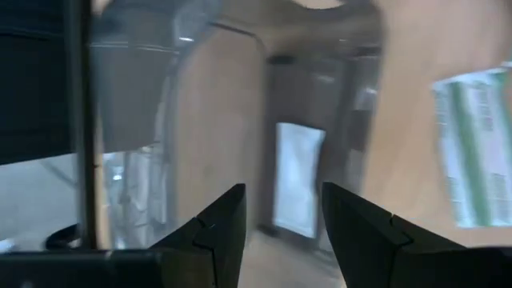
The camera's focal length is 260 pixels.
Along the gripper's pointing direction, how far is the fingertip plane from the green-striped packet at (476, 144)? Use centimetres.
Close to 3.7 centimetres.
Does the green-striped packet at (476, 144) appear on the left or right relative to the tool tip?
Right, that's it.
